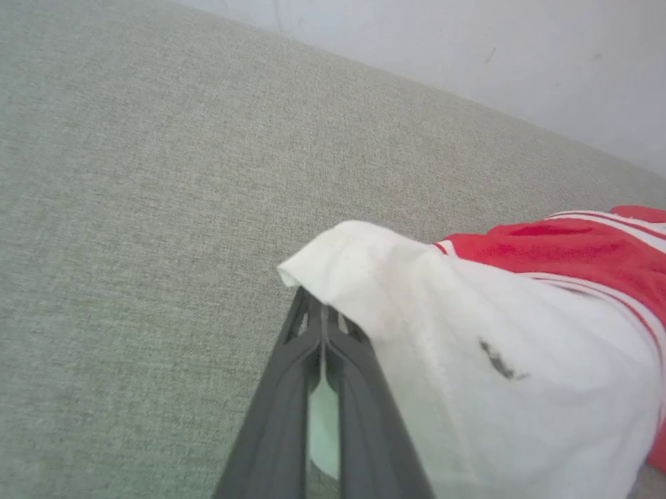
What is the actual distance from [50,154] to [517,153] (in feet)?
0.985

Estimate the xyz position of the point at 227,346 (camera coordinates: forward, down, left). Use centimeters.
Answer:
(12.5, 3.5, 3.8)

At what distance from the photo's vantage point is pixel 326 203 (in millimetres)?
174

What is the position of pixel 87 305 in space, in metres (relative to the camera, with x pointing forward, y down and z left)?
(0.120, 0.020, 0.087)

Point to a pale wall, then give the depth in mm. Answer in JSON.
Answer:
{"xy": [587, 68], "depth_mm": 414}

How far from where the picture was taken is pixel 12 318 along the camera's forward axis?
112 mm

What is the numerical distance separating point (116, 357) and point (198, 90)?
0.155 m

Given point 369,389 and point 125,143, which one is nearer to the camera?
point 369,389

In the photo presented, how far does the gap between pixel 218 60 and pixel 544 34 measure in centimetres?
38.2

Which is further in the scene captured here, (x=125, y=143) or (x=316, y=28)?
(x=316, y=28)

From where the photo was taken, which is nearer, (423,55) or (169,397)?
(169,397)

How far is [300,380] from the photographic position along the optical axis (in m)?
0.068

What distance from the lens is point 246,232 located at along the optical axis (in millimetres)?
152

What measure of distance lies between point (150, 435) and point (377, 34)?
1.458ft

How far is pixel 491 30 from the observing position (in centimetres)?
38.6

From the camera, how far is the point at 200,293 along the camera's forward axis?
132 mm

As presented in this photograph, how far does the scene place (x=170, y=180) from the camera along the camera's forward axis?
0.516 feet

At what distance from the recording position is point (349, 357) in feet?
0.236
